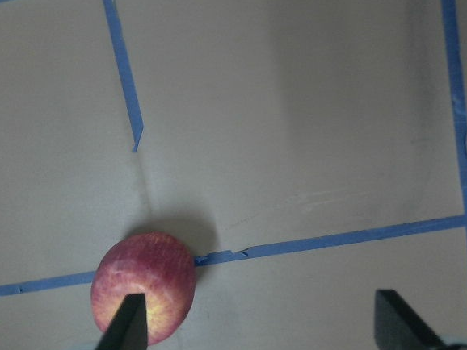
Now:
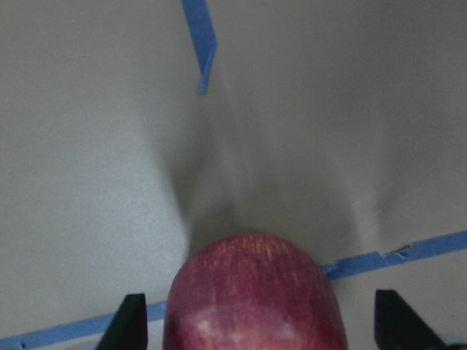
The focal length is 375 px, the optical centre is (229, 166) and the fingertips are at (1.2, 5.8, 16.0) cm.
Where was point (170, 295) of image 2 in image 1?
[102, 258]
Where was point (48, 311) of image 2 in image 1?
[37, 270]
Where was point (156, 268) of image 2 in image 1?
[103, 248]
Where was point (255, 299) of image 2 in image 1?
[136, 258]
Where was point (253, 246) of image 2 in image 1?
[150, 237]
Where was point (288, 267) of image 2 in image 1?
[163, 247]
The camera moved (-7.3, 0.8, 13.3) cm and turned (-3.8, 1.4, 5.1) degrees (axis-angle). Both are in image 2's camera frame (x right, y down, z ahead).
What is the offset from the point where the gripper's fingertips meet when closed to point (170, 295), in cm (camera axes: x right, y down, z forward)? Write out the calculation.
Same point in image 1: (102, 258)
Lens distortion: small
With the camera's turn undone = (102, 258) rotated by (3.8, -1.4, -5.1) degrees = (101, 244)
Disparity in x = 101 - 170 = -69 px
Pixels from centre = 101 - 229 = -128 px
Depth = (focal length * move right - pixels from centre * move ahead) / disparity = (375 * (-7.3) - (-128) * 13.3) / (-69) = (-2737.5 - (-1702.4)) / (-69) = -1035.1 / (-69) = 15.0 cm
Right of the camera = (x - centre x) * depth / focal length = (170 - 229) * 15.0 / 375 = -2.4 cm
Down from the camera = (y - centre y) * depth / focal length = (295 - 166) * 15.0 / 375 = 5.2 cm
Offset = (right, down, depth) - fingertips = (-2.4, 5.2, 15.0) - (1.2, 5.8, 16.0) = (-3.6, -0.6, -1.0) cm
Between the fingers? maybe
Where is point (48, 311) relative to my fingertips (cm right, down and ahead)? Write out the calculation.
Same point in image 1: (37, 270)
Lens distortion: small
With the camera's turn undone = (37, 270) rotated by (3.8, -1.4, -5.1) degrees = (38, 262)
Disparity in y = 262 - 311 = -49 px
Pixels from centre = 262 - 166 = 96 px
Depth = (focal length * move down - pixels from centre * move ahead) / disparity = (375 * 0.8 - 96 * 13.3) / (-49) = (300 - 1276.8) / (-49) = -976.8 / (-49) = 19.9 cm
Right of the camera = (x - centre x) * depth / focal length = (48 - 229) * 19.9 / 375 = -9.6 cm
Down from the camera = (y - centre y) * depth / focal length = (311 - 166) * 19.9 / 375 = 7.7 cm
Offset = (right, down, depth) - fingertips = (-9.6, 7.7, 19.9) - (1.2, 5.8, 16.0) = (-10.8, 1.9, 3.9) cm
Between the fingers? no
